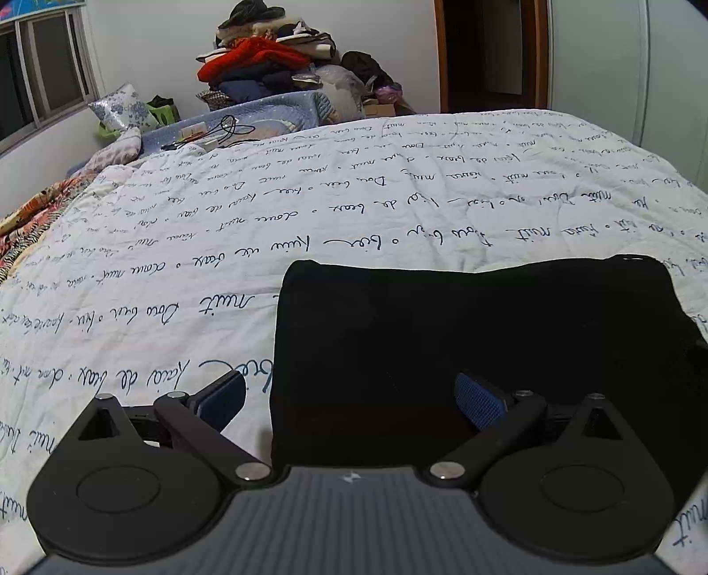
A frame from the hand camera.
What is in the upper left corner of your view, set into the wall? A window.
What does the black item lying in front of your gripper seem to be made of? Fabric.
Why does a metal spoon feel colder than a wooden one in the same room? Metal conducts heat away from your hand faster than wood does.
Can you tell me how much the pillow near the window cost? No, I can't tell its price just from looking at it.
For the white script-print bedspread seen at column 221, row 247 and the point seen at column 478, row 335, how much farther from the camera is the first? 137 mm
